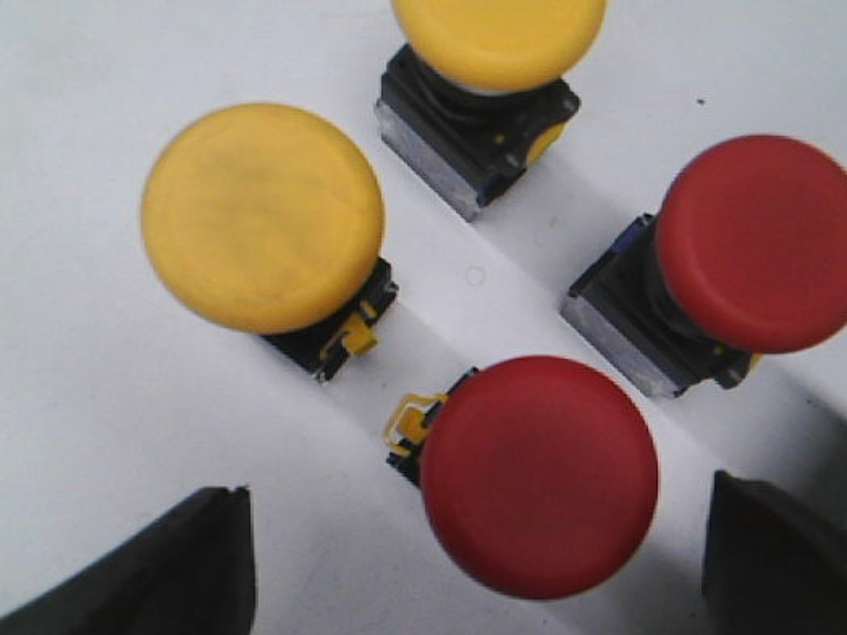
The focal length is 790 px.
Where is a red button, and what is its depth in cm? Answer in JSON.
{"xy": [537, 459], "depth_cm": 12.4}
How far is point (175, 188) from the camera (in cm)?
12.6
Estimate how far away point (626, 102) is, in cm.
21.8
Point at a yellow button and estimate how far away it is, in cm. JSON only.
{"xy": [261, 209], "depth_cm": 12.7}
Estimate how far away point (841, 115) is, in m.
0.225
